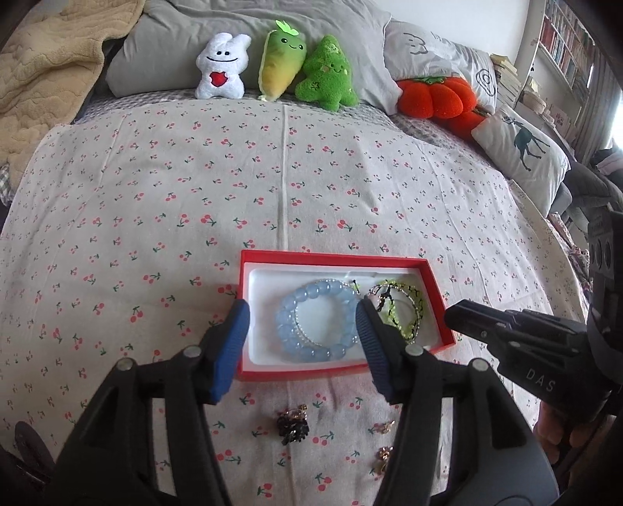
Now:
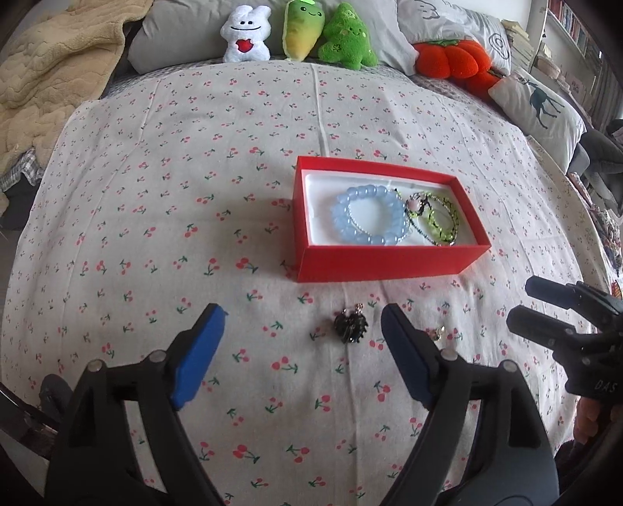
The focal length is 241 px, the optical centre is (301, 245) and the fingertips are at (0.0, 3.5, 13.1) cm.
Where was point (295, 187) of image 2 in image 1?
[240, 280]
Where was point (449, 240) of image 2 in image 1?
[409, 339]
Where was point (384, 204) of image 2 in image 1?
[338, 301]
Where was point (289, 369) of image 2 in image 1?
[232, 461]
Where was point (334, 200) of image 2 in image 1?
[280, 303]
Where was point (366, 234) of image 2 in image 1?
[311, 345]
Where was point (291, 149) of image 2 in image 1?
[246, 219]
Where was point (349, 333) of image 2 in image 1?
[290, 435]
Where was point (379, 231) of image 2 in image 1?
[327, 337]
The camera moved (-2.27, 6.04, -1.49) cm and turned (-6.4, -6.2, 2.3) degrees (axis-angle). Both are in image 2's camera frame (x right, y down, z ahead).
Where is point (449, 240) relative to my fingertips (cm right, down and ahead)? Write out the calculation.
In image 1: (409, 339)
Lens distortion: too large to triangulate
Depth ≈ 19.1 cm
Right of the camera ≈ 13.7 cm
Down from the camera ≈ -0.5 cm
Offset = (right, down, depth) - fingertips = (13.7, -0.5, 19.1) - (0.0, 3.5, 13.1) = (13.7, -4.0, 6.0) cm
Between the fingers? no
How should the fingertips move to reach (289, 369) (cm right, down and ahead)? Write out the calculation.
In image 1: (232, 461)
Lens distortion: too large to triangulate
Depth ≈ 15.5 cm
Right of the camera ≈ -0.9 cm
Down from the camera ≈ 8.9 cm
Offset = (right, down, depth) - fingertips = (-0.9, 8.9, 15.5) - (0.0, 3.5, 13.1) = (-0.9, 5.4, 2.4) cm
Between the fingers? no
